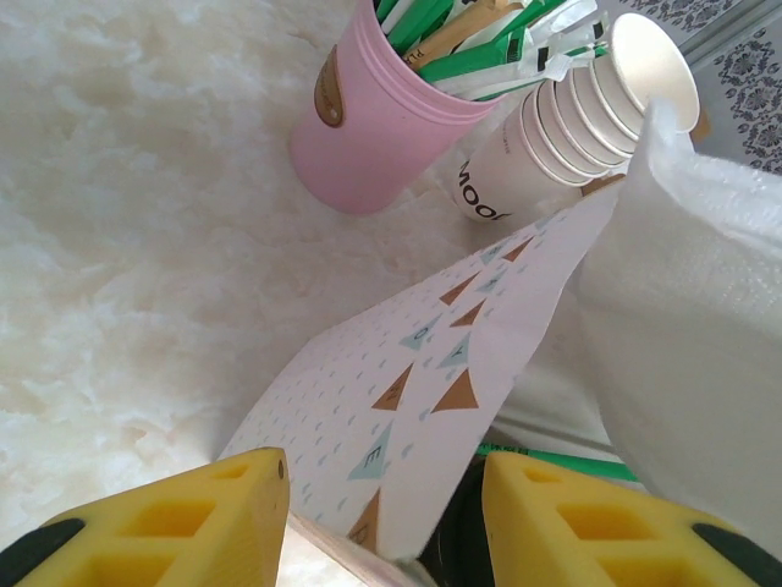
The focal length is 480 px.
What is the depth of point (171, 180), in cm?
34.3
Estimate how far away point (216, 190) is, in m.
0.357
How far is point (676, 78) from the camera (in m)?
0.329
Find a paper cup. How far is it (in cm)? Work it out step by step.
Location: (560, 137)
Edge pixels: (540, 94), (591, 175)
Size in pixels = √((591 − 540)² + (175 − 94)²) = 96 px
Real size ≈ 7.1 cm
Distance = focal length × real size / size in pixels = 480 × 7.1 / 96 = 35.5 cm
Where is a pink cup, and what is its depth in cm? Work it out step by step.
Location: (375, 125)
Edge pixels: (319, 79), (427, 167)
Size in pixels = √((427 − 319)² + (167 − 79)²) = 139 px
Real size ≈ 9.5 cm
Distance = focal length × real size / size in pixels = 480 × 9.5 / 139 = 32.8 cm
